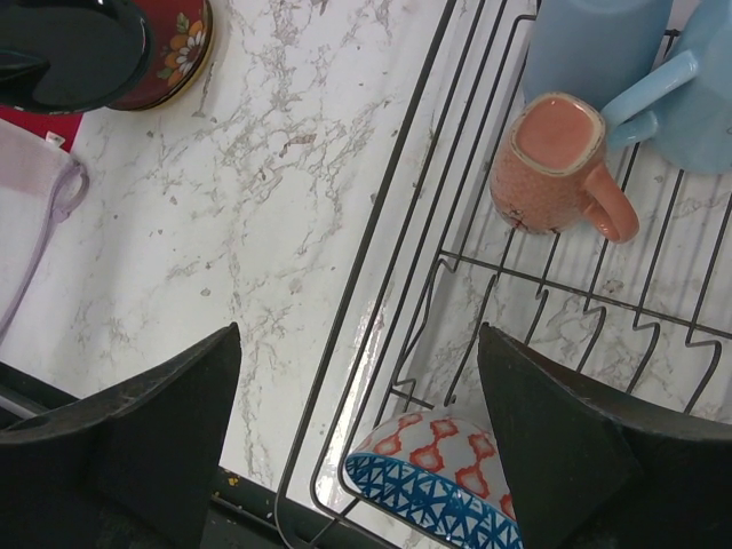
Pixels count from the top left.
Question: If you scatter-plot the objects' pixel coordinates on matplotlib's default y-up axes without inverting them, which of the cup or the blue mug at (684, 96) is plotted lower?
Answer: the blue mug

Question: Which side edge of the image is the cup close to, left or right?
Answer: right

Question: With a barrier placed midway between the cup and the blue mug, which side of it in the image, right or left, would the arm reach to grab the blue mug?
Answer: right

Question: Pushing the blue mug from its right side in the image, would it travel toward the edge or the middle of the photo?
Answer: the middle

